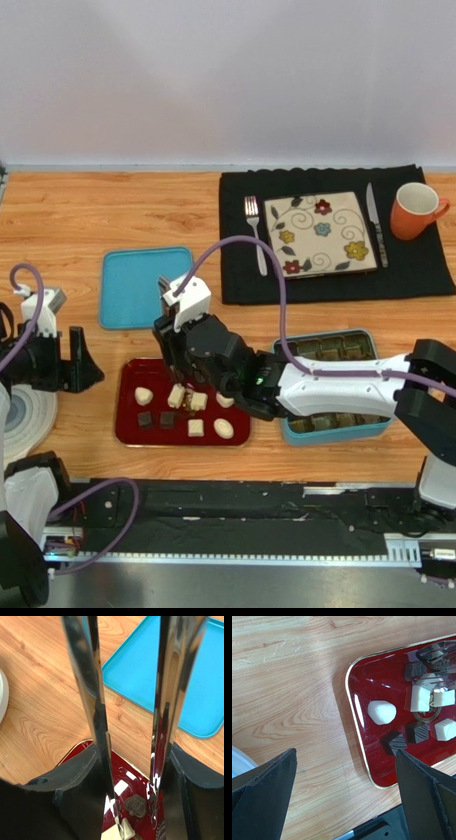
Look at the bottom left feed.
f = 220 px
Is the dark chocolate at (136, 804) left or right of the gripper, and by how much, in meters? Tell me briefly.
Something like 0.004 m to the right.
